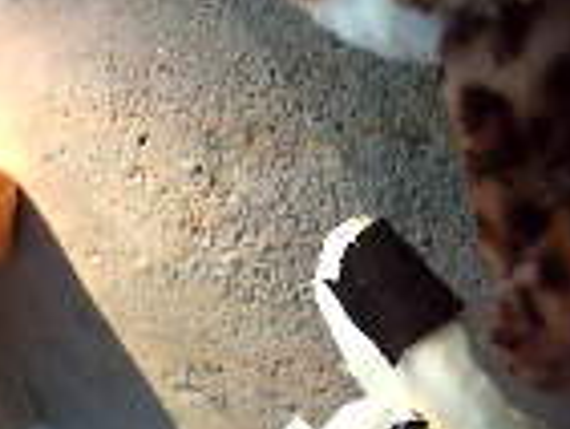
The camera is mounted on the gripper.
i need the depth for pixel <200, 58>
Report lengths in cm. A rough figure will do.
11 cm.
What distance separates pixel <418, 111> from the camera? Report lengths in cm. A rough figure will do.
9 cm.
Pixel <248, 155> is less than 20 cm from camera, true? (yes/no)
Yes.
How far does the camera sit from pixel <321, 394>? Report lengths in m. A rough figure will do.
0.12 m.
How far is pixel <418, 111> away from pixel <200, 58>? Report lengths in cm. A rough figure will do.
8 cm.
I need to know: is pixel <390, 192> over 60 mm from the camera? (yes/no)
Yes.
